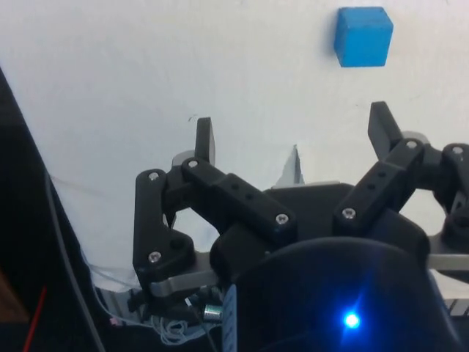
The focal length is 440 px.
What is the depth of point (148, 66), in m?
0.559
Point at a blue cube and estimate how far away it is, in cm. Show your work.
Location: (363, 37)
Edges: (333, 37), (391, 37)
Apparent size = 391 - 333 = 58 px
True size ~ 6.8 cm
Distance = focal length * true size / apparent size = 440 * 6.8 / 58 = 51.6 cm
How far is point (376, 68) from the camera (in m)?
0.565
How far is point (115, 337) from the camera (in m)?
1.058
